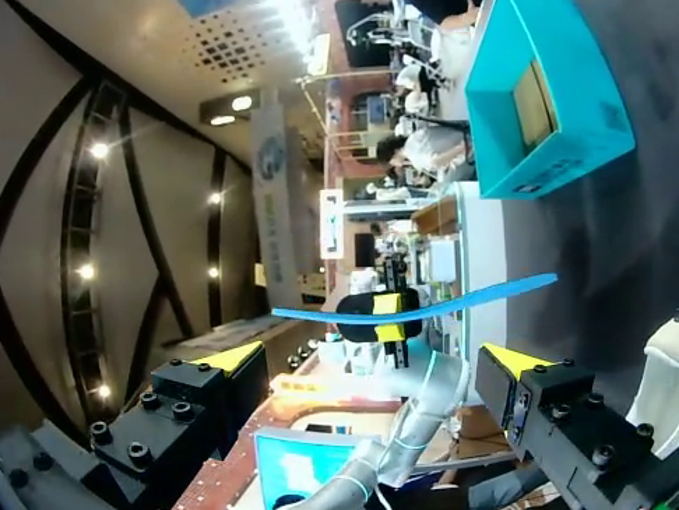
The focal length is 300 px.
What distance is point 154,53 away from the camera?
400.1cm

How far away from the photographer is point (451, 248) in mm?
1358

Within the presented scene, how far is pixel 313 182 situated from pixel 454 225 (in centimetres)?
625.3

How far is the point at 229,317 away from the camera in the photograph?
7064mm

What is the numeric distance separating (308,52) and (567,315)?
20.487 ft

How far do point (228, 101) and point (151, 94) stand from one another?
195.4cm

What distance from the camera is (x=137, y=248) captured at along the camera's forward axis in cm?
461.4

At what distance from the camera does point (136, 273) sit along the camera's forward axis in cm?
456.5

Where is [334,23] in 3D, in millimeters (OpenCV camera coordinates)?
(-246, -4630, 4570)

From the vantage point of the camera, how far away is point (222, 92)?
569.9cm

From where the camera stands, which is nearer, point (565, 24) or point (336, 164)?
point (565, 24)

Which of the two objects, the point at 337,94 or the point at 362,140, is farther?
the point at 362,140

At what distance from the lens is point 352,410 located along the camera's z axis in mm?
4414

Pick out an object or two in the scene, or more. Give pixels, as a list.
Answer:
- insole (415,306)

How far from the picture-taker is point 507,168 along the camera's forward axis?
0.582 m

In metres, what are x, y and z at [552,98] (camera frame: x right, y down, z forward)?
(0.244, -0.183, 0.240)

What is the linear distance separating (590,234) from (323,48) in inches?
242.80

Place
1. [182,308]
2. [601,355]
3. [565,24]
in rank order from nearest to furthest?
[565,24] → [601,355] → [182,308]
